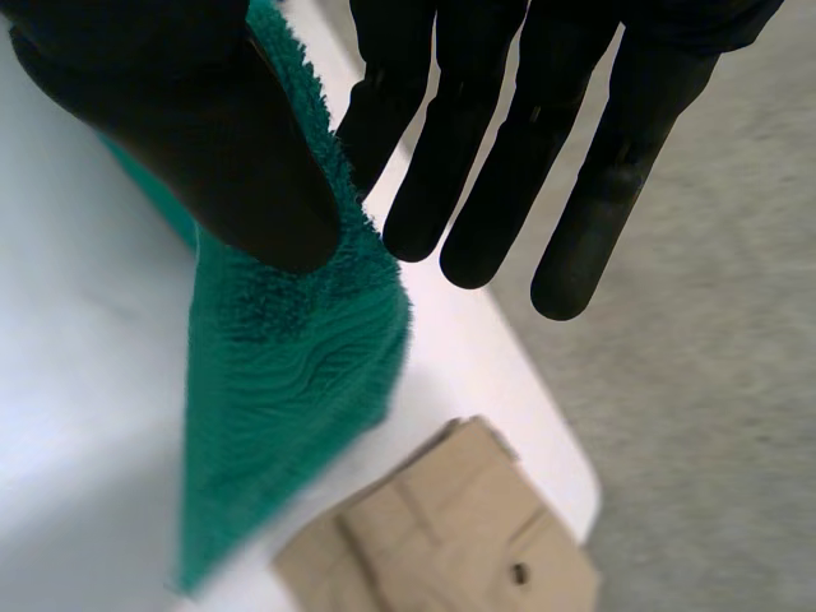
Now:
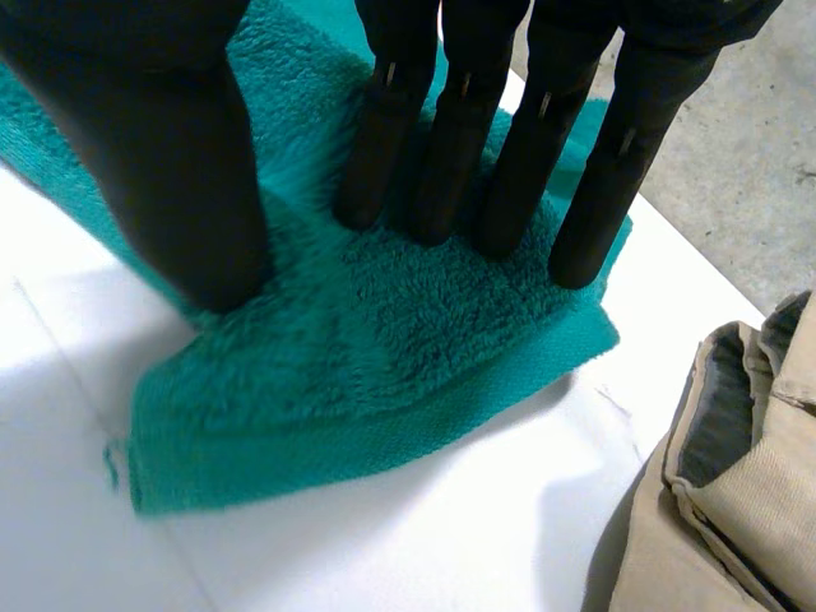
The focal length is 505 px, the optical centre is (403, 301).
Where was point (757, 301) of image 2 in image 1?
[546, 381]
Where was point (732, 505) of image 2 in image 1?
[350, 519]
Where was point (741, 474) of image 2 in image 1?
[355, 509]
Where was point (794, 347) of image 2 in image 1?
[428, 454]
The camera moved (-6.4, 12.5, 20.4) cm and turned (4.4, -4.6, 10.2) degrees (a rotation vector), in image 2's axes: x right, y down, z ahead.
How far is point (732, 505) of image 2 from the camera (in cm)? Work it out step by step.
Match in image 1: (350, 519)
Lens distortion: small
Without the rotation = (350, 519) rotated by (-4.4, 4.6, -10.2) degrees = (434, 569)
Parallax in x = 434 - 732 = -298 px
Pixels from centre = 434 - 403 = 31 px
Depth = (focal length · move right - pixels from centre · move ahead) / parallax = (505 · (-6.4) - 31 · 20.4) / (-298) = (-3232 - 632.4) / (-298) = -3864.4 / (-298) = 13.0 cm
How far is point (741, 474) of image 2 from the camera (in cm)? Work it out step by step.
Match in image 1: (355, 509)
Lens distortion: small
Without the rotation = (355, 509) rotated by (-4.4, 4.6, -10.2) degrees = (437, 557)
Parallax in x = 437 - 741 = -304 px
Pixels from centre = 437 - 403 = 34 px
Depth = (focal length · move right - pixels from centre · move ahead) / parallax = (505 · (-6.4) - 34 · 20.4) / (-304) = (-3232 - 693.6) / (-304) = -3925.6 / (-304) = 12.9 cm
